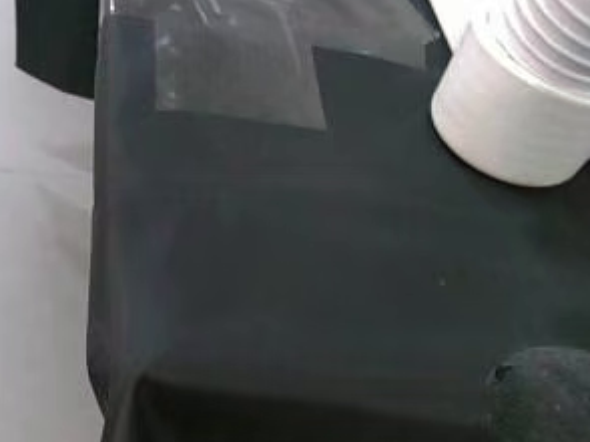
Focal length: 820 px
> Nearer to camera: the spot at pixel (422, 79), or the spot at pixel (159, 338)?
The spot at pixel (159, 338)
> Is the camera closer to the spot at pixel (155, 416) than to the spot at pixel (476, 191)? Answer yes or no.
Yes
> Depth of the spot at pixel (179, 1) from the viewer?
343 mm
